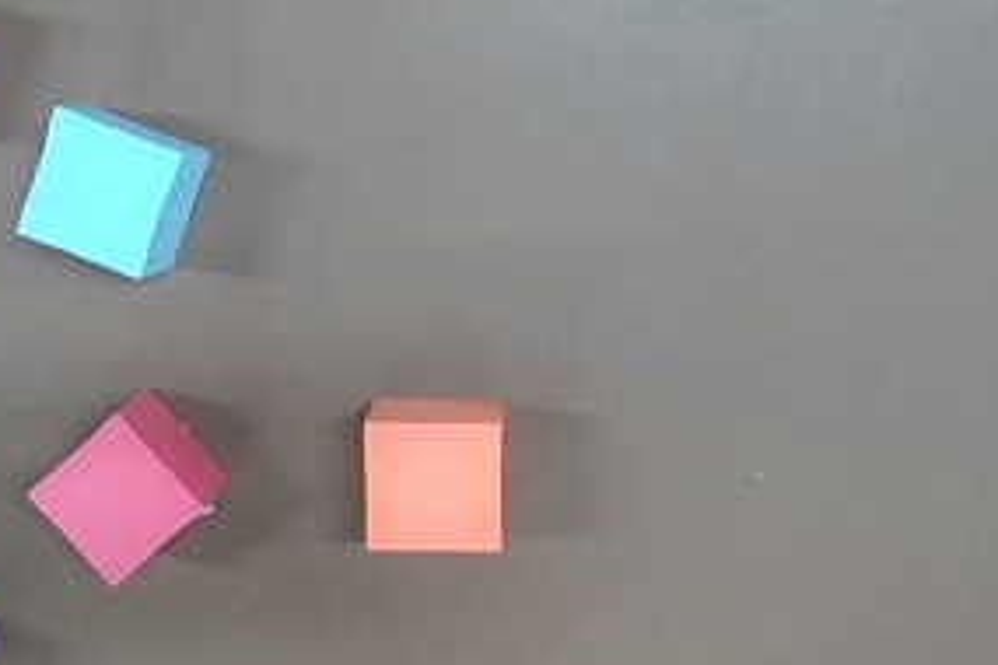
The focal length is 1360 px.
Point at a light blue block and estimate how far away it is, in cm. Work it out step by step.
Position in the image: (117, 180)
Edges: (38, 165), (187, 217)
Apparent span = sqrt((187 - 38)^2 + (217 - 165)^2) = 158 px
Real span: about 6.7 cm
Distance = focal length * real span / apparent span = 1360 * 6.7 / 158 = 57.7 cm
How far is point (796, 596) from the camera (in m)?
0.68
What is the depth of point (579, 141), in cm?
63.6
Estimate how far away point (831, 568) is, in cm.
67.3
